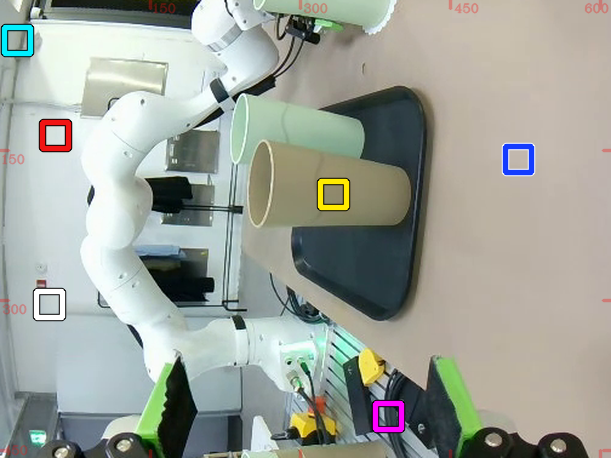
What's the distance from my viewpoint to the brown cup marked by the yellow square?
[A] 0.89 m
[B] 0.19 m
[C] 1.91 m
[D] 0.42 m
[D]

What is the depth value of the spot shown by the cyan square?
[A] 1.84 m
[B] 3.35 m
[B]

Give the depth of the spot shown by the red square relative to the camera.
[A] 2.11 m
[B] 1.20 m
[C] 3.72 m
[C]

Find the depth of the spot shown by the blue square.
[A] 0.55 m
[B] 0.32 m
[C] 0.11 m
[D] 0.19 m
[B]

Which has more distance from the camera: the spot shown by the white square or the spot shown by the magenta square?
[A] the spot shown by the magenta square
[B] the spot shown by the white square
[B]

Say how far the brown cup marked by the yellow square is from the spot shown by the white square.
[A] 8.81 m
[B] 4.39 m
[B]

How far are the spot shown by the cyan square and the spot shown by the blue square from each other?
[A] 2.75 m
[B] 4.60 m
[B]

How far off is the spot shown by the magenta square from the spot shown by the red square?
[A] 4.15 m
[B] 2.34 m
[A]

